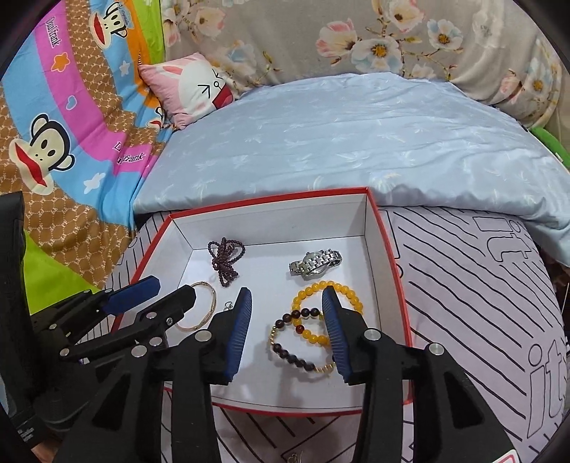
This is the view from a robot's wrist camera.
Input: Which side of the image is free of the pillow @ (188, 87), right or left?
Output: right
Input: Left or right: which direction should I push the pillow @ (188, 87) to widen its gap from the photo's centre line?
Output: left
